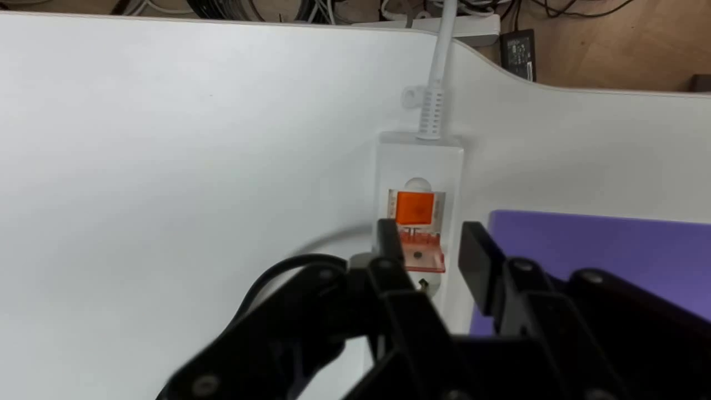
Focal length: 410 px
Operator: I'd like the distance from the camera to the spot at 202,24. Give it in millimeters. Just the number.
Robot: 247
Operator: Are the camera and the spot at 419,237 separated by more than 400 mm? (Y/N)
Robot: N
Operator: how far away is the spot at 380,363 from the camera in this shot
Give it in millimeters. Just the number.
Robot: 90
